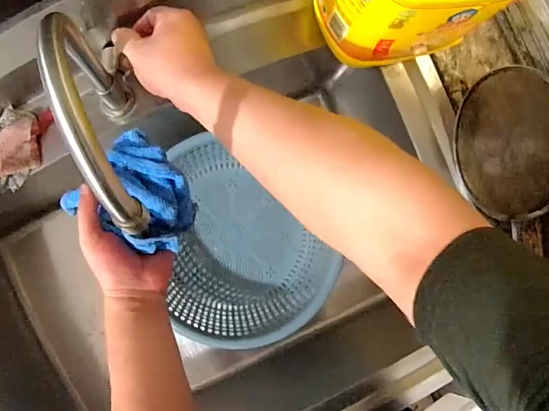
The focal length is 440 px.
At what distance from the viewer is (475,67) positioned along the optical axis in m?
0.54

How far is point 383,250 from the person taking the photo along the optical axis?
0.940ft

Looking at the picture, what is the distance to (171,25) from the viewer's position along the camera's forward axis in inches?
14.17

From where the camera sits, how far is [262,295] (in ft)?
2.43

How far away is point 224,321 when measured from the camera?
0.68m

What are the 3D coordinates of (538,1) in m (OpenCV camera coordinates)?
(0.384, -0.328, 0.518)

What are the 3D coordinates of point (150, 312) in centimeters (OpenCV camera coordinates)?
(-11.3, 9.3, 36.9)

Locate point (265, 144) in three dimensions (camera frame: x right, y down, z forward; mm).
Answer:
(-7, -46, 327)

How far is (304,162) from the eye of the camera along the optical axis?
1.024 feet

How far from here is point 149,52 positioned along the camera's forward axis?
0.36m

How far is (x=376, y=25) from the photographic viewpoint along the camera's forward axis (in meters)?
0.39

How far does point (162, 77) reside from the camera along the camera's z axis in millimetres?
359
